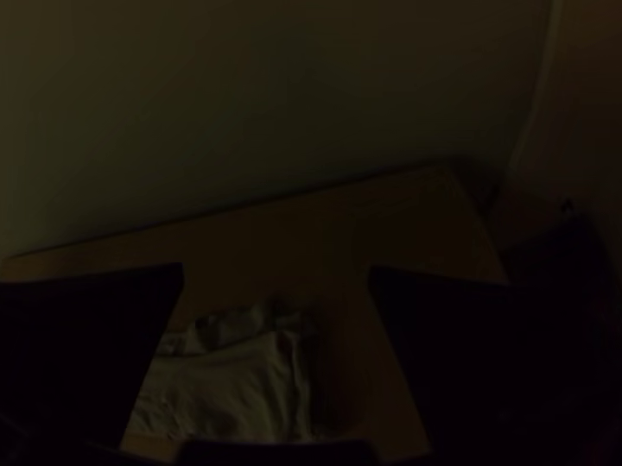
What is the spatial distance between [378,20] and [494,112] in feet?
1.089

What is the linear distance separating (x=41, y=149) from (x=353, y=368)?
0.599 m

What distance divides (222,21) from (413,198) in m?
0.393

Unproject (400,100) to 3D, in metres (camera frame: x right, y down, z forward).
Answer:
(0.148, -0.206, 0.426)

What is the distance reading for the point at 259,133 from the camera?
427mm

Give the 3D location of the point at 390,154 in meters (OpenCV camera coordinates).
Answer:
(0.148, -0.140, 0.515)

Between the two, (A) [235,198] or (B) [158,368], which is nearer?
(B) [158,368]

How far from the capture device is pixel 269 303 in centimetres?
41.6

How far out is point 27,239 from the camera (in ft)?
1.662

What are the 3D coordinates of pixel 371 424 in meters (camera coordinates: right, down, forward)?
(0.082, 0.242, 0.312)

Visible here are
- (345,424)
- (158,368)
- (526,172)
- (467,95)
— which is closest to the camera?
(345,424)

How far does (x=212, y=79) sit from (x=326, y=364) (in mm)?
405

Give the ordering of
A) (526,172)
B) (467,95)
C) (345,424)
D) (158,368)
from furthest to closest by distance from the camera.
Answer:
1. (526,172)
2. (467,95)
3. (158,368)
4. (345,424)

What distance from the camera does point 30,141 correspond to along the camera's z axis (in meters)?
0.313

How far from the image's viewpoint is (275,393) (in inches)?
13.60

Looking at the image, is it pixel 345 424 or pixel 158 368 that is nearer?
pixel 345 424

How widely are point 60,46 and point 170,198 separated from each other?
0.334 m

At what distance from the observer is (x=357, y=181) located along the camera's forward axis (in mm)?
516

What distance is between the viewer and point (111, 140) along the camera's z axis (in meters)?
0.369

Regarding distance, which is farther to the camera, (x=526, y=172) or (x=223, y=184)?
(x=526, y=172)

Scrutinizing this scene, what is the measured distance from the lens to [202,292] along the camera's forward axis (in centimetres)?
43.9

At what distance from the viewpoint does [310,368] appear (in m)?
0.362

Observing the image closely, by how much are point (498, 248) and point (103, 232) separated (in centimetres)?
123.5
